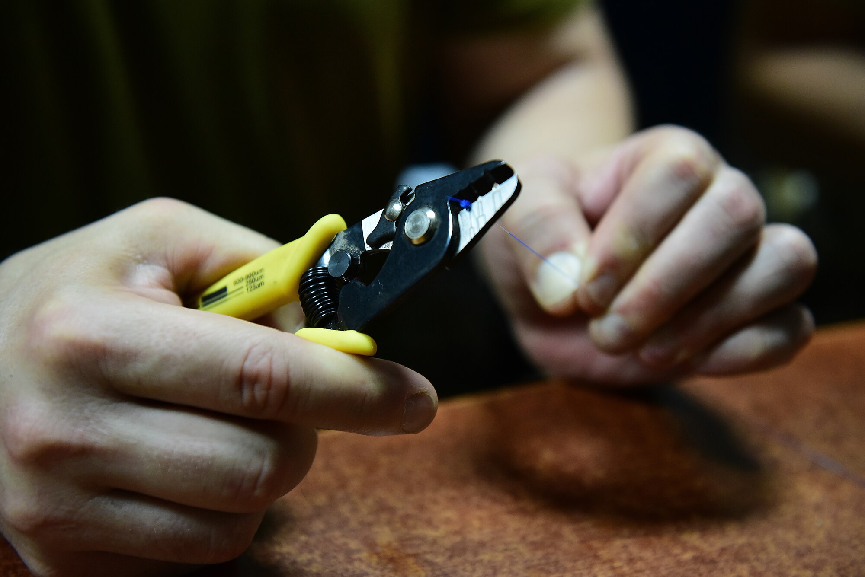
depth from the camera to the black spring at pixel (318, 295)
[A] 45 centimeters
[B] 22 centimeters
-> B
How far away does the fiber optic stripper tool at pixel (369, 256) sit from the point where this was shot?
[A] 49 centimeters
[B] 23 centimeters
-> B
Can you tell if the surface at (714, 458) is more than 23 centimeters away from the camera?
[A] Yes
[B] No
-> A
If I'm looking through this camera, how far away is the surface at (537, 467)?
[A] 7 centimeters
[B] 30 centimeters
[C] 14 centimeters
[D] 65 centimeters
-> B
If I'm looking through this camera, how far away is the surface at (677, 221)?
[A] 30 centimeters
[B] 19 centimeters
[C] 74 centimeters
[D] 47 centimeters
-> A
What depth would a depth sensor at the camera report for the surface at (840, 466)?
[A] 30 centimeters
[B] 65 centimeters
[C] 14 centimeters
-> A
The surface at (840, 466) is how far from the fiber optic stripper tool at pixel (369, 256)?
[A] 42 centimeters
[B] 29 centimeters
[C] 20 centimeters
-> C
